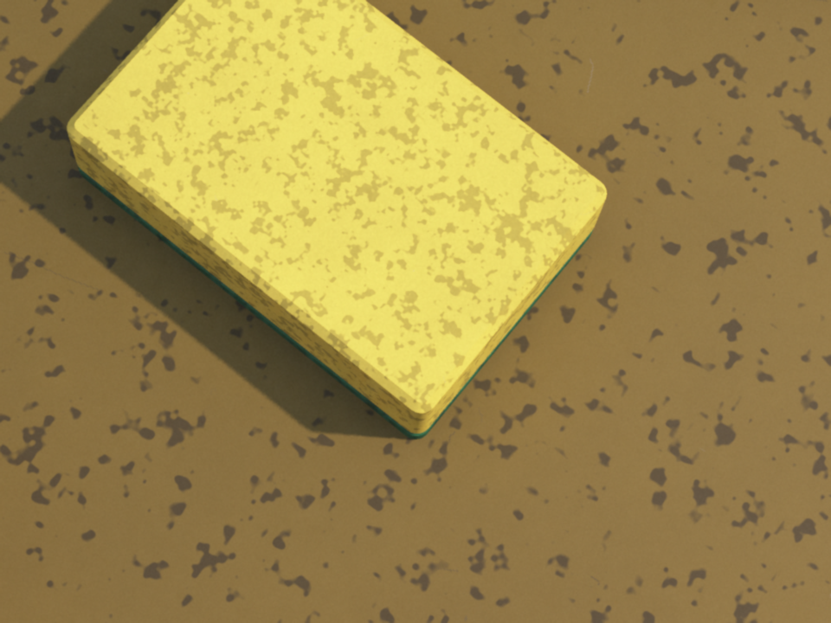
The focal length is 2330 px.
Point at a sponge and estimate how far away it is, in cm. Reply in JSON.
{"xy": [339, 189], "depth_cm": 55.3}
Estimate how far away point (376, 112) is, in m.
0.56
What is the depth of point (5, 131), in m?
0.59
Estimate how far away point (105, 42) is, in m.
0.59
